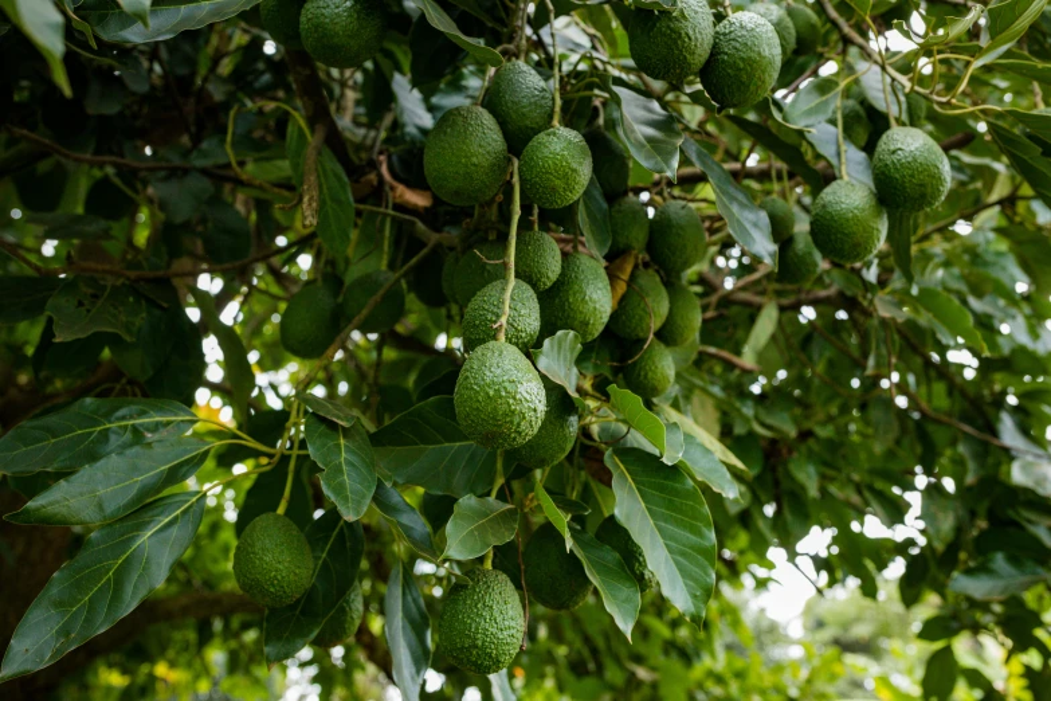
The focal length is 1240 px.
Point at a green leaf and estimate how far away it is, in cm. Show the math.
Pixel: (117, 482)
Edge pixels: (15, 523), (211, 445)
Span in pixels = √((211 - 15)² + (523 - 445)²) = 211 px
True span ≈ 18.2 cm
Depth = focal length · true span / span in pixels = 1240 · 18.2 / 211 = 107.0 cm
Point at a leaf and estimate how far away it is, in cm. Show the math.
Pixel: (667, 527)
Edge pixels: (628, 449), (704, 618)
Span in pixels = √((704 - 628)² + (618 - 449)²) = 185 px
True span ≈ 16.0 cm
Depth = focal length · true span / span in pixels = 1240 · 16.0 / 185 = 107.2 cm
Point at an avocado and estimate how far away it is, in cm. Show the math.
Pixel: (498, 396)
Edge pixels: (490, 341), (506, 449)
Span in pixels = √((506 - 490)² + (449 - 341)²) = 109 px
True span ≈ 8.4 cm
Depth = focal length · true span / span in pixels = 1240 · 8.4 / 109 = 95.6 cm
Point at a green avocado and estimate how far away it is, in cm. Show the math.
Pixel: (482, 623)
Edge pixels: (473, 673), (493, 570)
Span in pixels = √((493 - 473)² + (673 - 570)²) = 105 px
True span ≈ 8.5 cm
Depth = focal length · true span / span in pixels = 1240 · 8.5 / 105 = 100.4 cm
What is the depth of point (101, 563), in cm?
103.5
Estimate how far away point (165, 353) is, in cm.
142.0
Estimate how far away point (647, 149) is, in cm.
112.9
